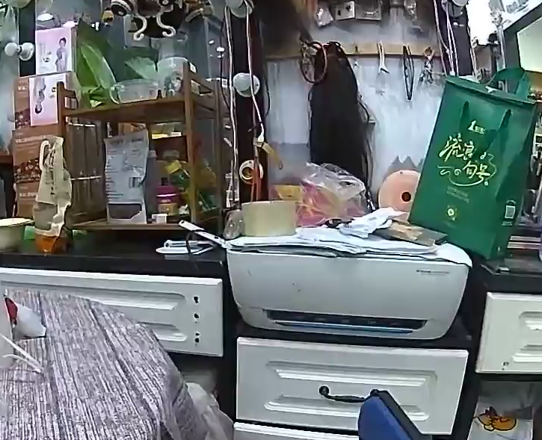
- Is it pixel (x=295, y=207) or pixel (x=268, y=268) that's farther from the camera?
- Pixel (x=295, y=207)
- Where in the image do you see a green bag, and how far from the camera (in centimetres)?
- (x=472, y=166), 80 centimetres
